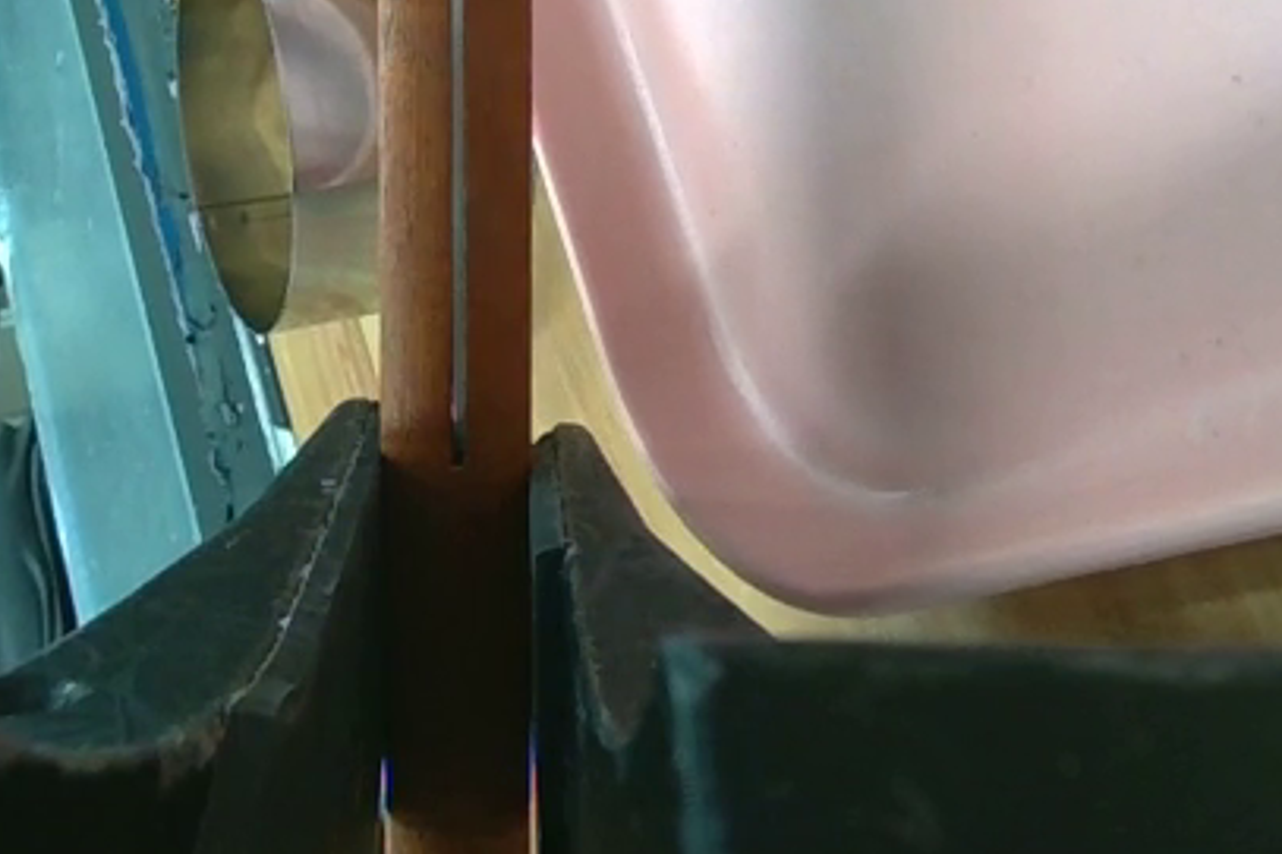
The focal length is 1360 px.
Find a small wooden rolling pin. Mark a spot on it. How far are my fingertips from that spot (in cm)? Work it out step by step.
Where the fingertips would meet: pixel (465, 449), depth ≈ 14.9 cm
Small wooden rolling pin: pixel (452, 269), depth ≈ 12.6 cm
Ahead = object depth − fingertip depth = 12.6 − 14.9 = -2.3 cm
Right of the fingertips ≈ 0.0 cm
Down from the fingertips ≈ -1.9 cm
Distance = √(ahead² + right² + down²) = √((-2.3)² + 0.0² + (-1.9)²) = 3.0 cm
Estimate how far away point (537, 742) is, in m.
0.12
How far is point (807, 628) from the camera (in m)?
0.16
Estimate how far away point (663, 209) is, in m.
0.17
